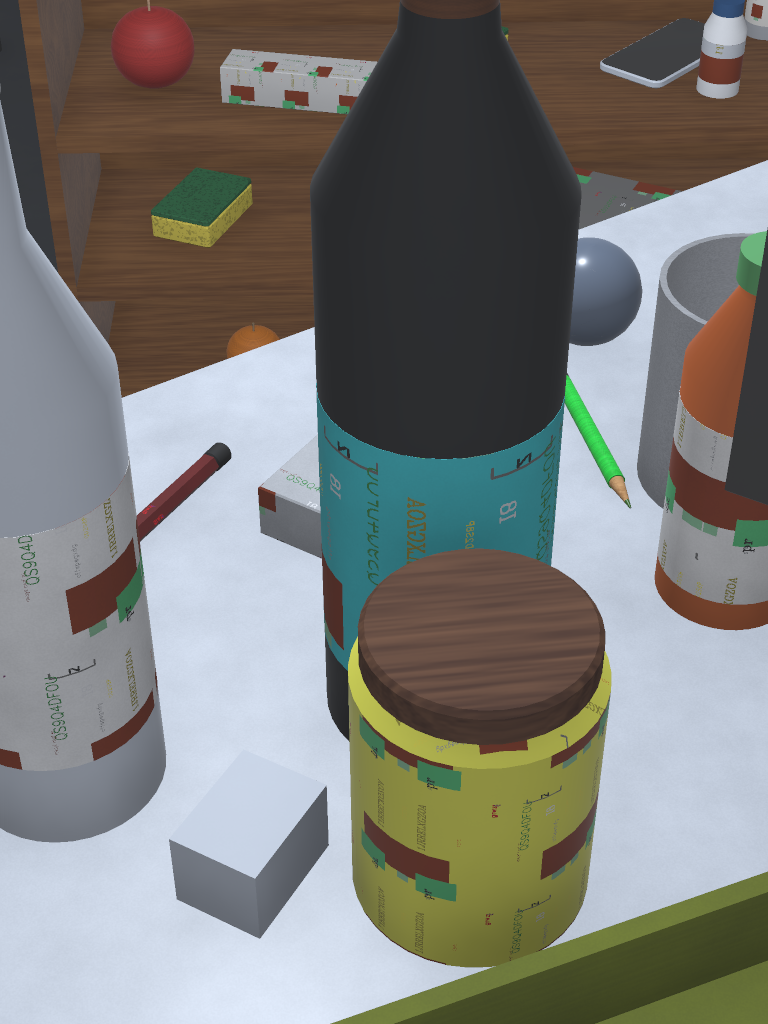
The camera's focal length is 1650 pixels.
Operator: Relative to the camera, is the block at (x=250, y=843) nearer than the ball at (x=603, y=292)?
a: No
b: Yes
Robot: b
Operator: Distance of the pen at (x=595, y=442) from the lens?
a: 801 mm
b: 1485 mm
Robot: a
Operator: Camera-to-pixel (x=157, y=298) range?
a: 1725 mm
b: 2940 mm
Robot: a
